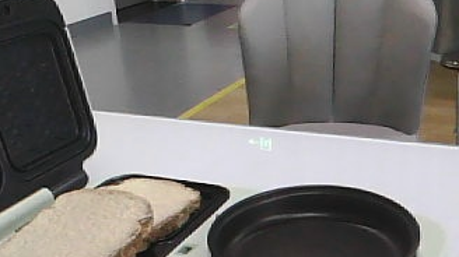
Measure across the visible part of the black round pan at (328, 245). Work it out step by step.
Actual size ≈ 15.7 cm
Edges: (209, 246), (417, 246)
Size in the image = 417 − 209 = 208 px
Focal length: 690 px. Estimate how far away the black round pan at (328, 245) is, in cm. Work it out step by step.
Distance from the camera = focal length × actual size ÷ size in the image = 690 × 15.7 ÷ 208 = 52.1 cm
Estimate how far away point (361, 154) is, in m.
0.878
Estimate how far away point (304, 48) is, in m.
1.784
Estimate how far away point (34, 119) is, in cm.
63.6
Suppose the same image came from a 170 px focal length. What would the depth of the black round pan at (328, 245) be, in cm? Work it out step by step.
Distance from the camera = focal length × actual size ÷ size in the image = 170 × 15.7 ÷ 208 = 12.8 cm
